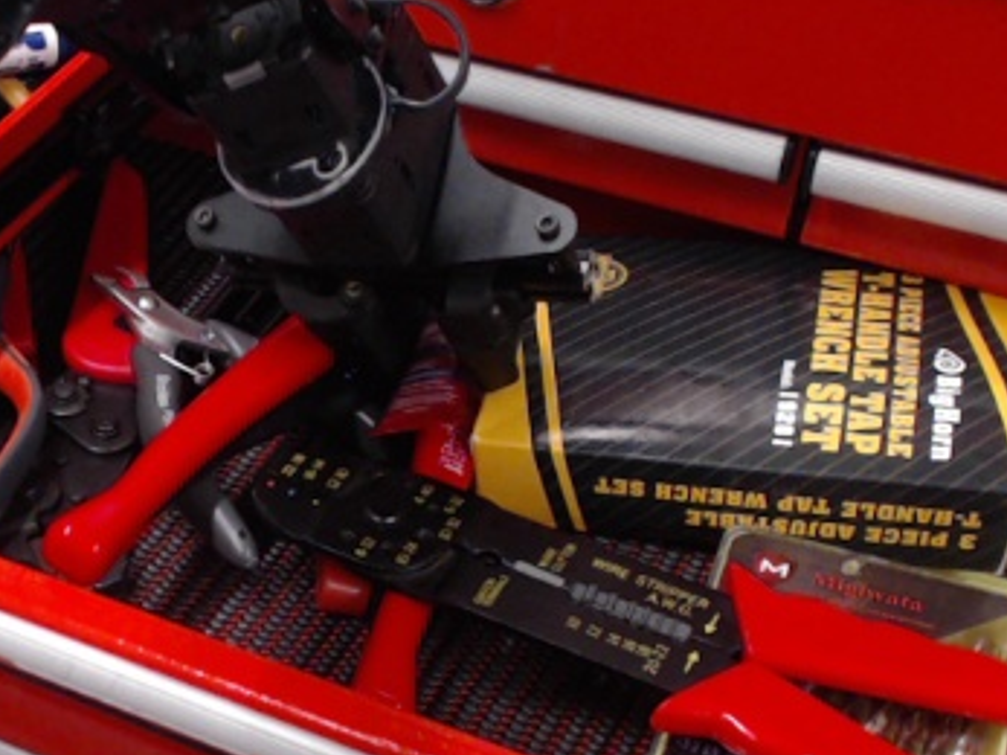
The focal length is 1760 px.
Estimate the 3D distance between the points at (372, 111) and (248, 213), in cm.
6.9
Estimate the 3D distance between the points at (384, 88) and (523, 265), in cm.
6.6
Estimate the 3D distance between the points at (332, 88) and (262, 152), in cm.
2.3
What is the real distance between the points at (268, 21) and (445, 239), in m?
0.108
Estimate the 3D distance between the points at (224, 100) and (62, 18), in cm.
7.6
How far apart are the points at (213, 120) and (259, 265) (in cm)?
9.4
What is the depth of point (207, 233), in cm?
44.9
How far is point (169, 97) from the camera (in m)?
0.369
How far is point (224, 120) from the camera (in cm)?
36.9
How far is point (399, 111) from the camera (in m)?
0.400
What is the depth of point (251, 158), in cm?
38.2
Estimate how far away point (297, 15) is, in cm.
33.7
